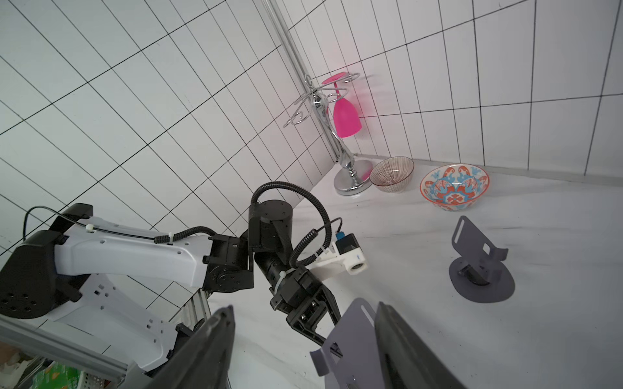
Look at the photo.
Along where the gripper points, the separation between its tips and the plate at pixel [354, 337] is 0.051 m.
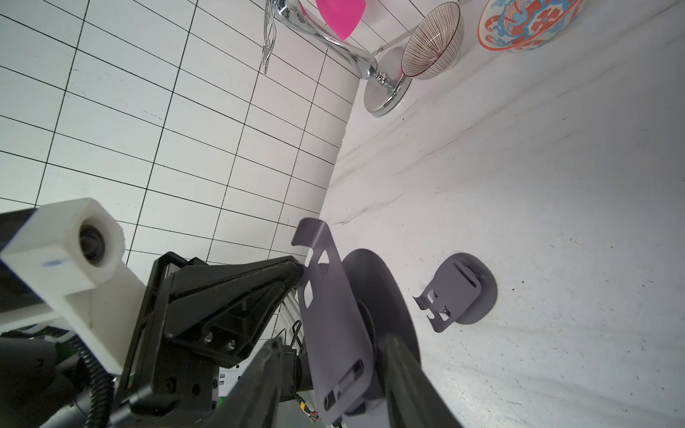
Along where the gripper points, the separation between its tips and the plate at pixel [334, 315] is 0.026 m.
